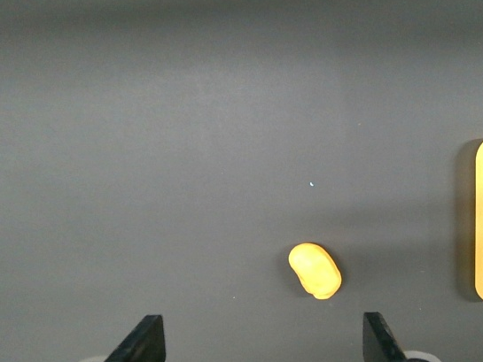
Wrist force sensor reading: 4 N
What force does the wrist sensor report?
The wrist sensor reports a force of 4 N.
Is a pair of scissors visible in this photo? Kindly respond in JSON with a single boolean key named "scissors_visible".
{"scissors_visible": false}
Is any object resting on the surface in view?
Yes, there is an object resting on the surface.
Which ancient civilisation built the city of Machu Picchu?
The Inca civilisation.
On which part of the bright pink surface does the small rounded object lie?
The surface is grey, not pink; lower right of centre.
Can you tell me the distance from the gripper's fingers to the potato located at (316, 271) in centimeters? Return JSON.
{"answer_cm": 34.2}
